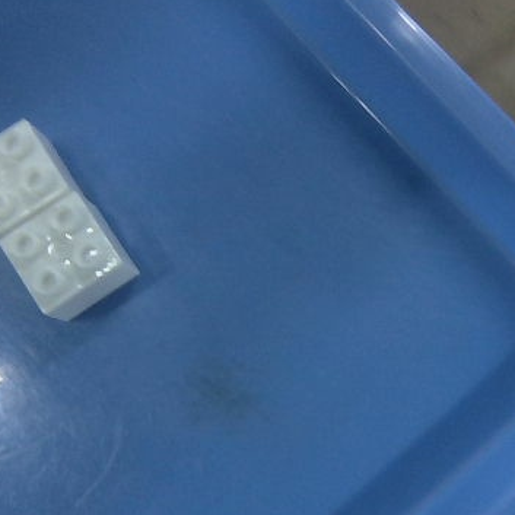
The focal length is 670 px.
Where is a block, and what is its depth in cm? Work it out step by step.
Pixel: (56, 238)
Edges: (1, 248), (81, 194)
Apparent span = sqrt((81 - 1)^2 + (248 - 194)^2) = 97 px
Real span ≈ 3.3 cm
Distance from the camera = focal length * real span / apparent span = 670 * 3.3 / 97 = 22.8 cm
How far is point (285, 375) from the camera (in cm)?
24.2
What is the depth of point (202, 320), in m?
0.247
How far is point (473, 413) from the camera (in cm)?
23.9
